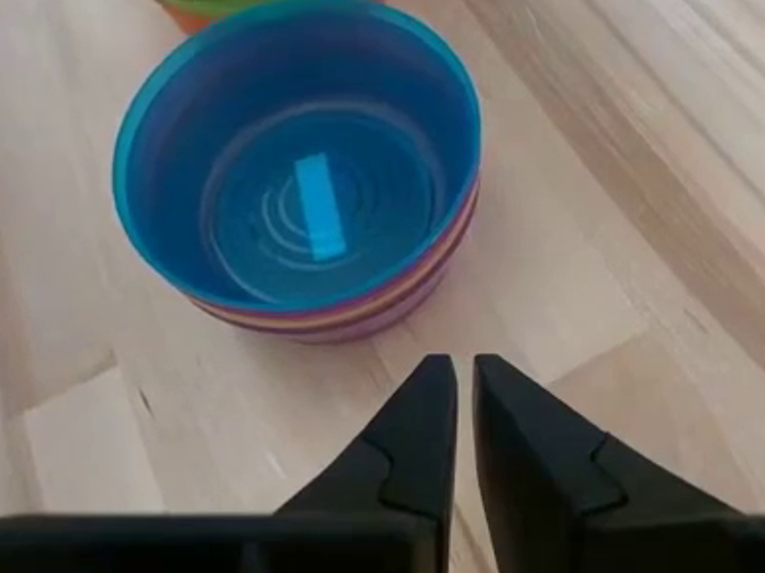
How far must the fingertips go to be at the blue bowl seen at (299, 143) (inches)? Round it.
6 inches
